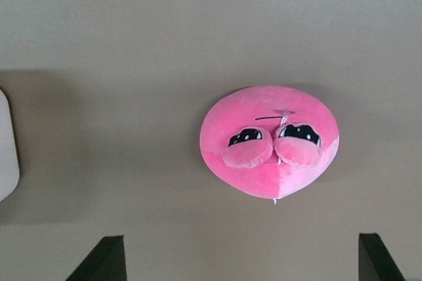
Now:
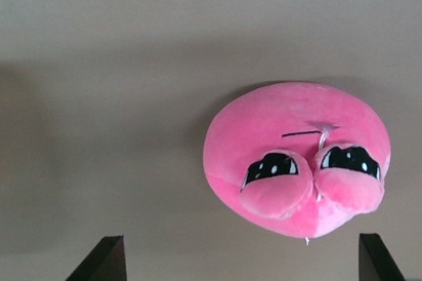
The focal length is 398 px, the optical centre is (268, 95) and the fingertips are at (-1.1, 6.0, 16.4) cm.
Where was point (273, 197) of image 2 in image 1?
[244, 153]
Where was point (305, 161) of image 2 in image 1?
[269, 133]
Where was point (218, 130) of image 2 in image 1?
[211, 118]
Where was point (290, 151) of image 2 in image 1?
[259, 127]
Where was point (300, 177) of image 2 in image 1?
[263, 141]
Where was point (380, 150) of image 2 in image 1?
[328, 133]
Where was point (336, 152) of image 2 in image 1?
[290, 127]
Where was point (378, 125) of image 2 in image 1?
[328, 116]
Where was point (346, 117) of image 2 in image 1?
[303, 108]
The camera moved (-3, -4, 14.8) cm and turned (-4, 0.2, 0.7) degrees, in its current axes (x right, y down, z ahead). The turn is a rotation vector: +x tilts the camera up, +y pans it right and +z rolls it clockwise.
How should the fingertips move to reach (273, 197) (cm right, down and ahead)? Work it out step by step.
Same point in image 1: (244, 153)
Lens distortion: small
Without the rotation = (244, 153) rotated by (4, -0.2, -0.7) degrees = (243, 125)
Shift in y = 125 - 197 = -72 px
Pixels from centre = 125 - 95 = 30 px
Depth = (focal length * move down - pixels from centre * move ahead) / shift = (398 * (-4) - 30 * 14.8) / (-72) = (-1592 - 444) / (-72) = -2036 / (-72) = 28.3 cm
Right of the camera = (x - centre x) * depth / focal length = (273 - 268) * 28.3 / 398 = 0.4 cm
Down from the camera = (y - centre y) * depth / focal length = (197 - 95) * 28.3 / 398 = 7.3 cm
From the fingertips = (right, down, depth) - fingertips = (0.4, 7.3, 28.3) - (-1.1, 6.0, 16.4) = (1.5, 1.3, 11.9) cm
Is that point where the fingertips would close? no
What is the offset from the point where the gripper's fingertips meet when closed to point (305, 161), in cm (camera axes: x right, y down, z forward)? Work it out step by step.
Same point in image 1: (269, 133)
Lens distortion: small
Without the rotation = (269, 133) rotated by (4, -0.2, -0.7) degrees = (268, 105)
Shift in y = 105 - 161 = -56 px
Pixels from centre = 105 - 95 = 10 px
Depth = (focal length * move down - pixels from centre * move ahead) / shift = (398 * (-4) - 10 * 14.8) / (-56) = (-1592 - 148) / (-56) = -1740 / (-56) = 31.1 cm
Right of the camera = (x - centre x) * depth / focal length = (305 - 268) * 31.1 / 398 = 2.9 cm
Down from the camera = (y - centre y) * depth / focal length = (161 - 95) * 31.1 / 398 = 5.2 cm
From the fingertips = (right, down, depth) - fingertips = (2.9, 5.2, 31.1) - (-1.1, 6.0, 16.4) = (4.0, -0.8, 14.7) cm
Is that point where the fingertips would close? no
